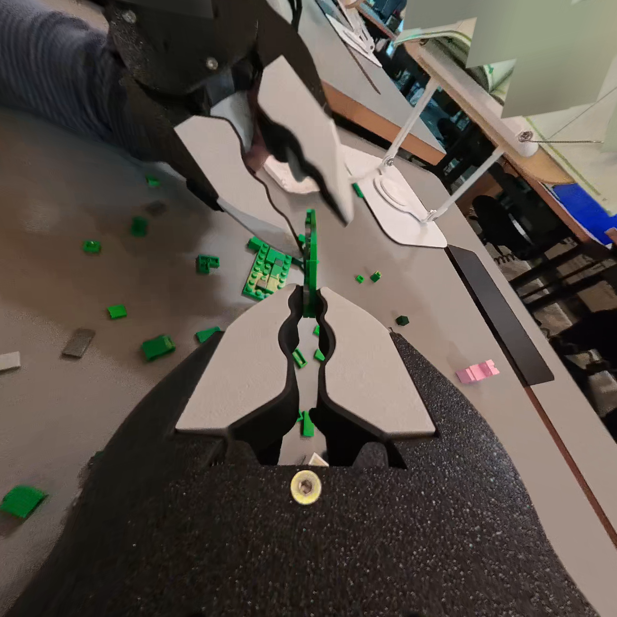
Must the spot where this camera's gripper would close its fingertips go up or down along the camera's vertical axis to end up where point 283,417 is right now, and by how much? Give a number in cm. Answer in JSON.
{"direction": "down", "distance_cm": 3.9}

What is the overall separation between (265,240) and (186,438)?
0.373 feet

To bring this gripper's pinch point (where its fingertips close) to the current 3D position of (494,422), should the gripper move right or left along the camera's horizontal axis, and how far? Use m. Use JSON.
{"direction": "right", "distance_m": 0.201}

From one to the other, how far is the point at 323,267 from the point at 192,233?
0.421ft

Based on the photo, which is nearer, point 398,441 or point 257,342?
point 398,441

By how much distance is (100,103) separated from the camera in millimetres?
177

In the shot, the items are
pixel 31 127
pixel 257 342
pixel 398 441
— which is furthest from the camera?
pixel 31 127

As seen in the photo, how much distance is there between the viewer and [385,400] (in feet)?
0.23

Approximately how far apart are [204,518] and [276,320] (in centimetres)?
6.4

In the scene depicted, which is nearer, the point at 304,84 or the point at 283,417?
the point at 283,417

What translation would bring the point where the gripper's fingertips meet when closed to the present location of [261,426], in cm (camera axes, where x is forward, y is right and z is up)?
(-7.6, -1.2, -4.0)

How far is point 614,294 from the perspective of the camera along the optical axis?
277.7cm

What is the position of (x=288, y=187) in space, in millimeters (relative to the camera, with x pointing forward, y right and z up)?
(310, -24, 144)

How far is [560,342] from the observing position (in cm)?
124.5

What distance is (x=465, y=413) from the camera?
0.07 m

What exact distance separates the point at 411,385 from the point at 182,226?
21.6cm

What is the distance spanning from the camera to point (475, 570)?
4.0 cm

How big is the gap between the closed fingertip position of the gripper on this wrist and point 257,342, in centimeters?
6.0

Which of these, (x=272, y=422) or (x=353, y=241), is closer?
(x=272, y=422)

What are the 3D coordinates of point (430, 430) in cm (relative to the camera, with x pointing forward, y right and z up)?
(6.3, 3.0, -3.0)

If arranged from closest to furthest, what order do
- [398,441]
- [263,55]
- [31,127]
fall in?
[398,441] < [263,55] < [31,127]

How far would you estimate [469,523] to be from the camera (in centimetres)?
4.5

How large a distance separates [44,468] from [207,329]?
0.10 metres

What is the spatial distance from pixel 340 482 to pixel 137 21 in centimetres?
20.8

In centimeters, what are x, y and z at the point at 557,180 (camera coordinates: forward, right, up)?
(28.7, 27.6, 14.2)

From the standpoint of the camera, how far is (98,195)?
19.5 cm

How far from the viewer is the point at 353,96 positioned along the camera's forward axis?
488mm
